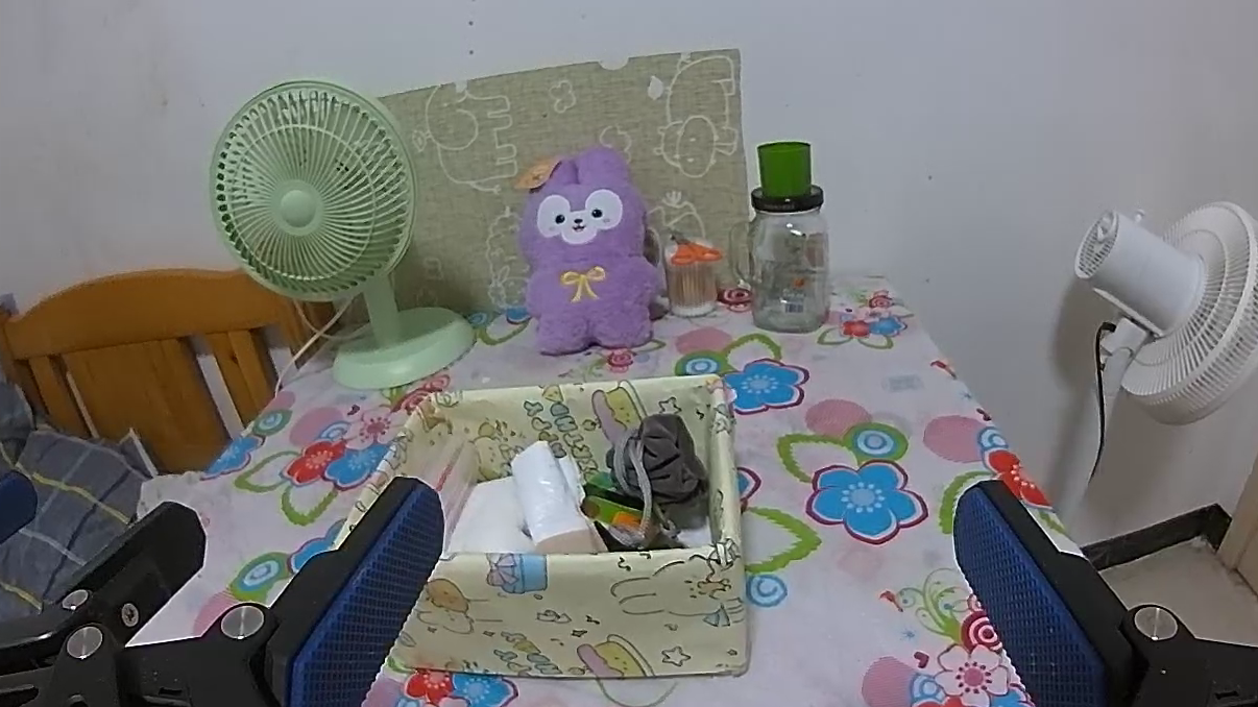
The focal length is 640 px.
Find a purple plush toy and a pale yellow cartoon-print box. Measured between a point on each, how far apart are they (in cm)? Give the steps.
Purple plush toy: at (595, 284), depth ~ 63.0 cm
Pale yellow cartoon-print box: at (635, 613), depth ~ 26.4 cm
Offset across the image ~ 17.5 cm
Depth offset = 63.0 - 26.4 = 36.6 cm
Distance = sqrt(offset across the image**2 + depth offset**2) = sqrt(17.5**2 + 36.6**2) = 40.6 cm
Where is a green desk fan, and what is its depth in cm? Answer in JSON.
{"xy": [311, 171], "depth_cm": 48.2}
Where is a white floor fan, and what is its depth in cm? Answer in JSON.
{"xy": [1198, 293], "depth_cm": 58.6}
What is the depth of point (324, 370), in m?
0.650
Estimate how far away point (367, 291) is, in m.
0.632
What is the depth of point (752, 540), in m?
0.384
